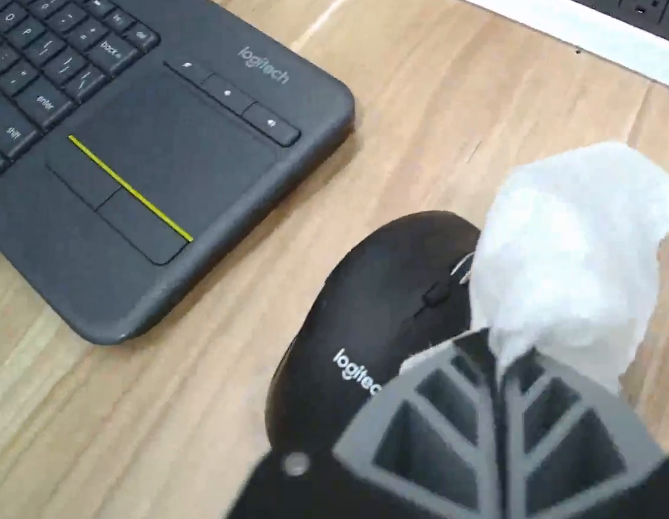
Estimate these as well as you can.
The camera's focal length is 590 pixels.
**How far into the scene is the surface at x=145, y=130, counting from the camera? (Unit: inches) Just the number.**
10

**How much distance separates the camera from the surface at x=81, y=153? (Unit: inches) Just the number.**
10

**For this image, determine the depth of the surface at x=352, y=467. (Unit: inches) Just the number.**
3

**The surface at x=425, y=304: more than 20 inches from the lens or not?**
no

**Between the surface at x=6, y=158 and the surface at x=352, y=11, which is at greater depth?**
surface at x=352, y=11

**From where this photo was taken, how far away is the surface at x=662, y=18? (Unit: inches) Just the number.**
11

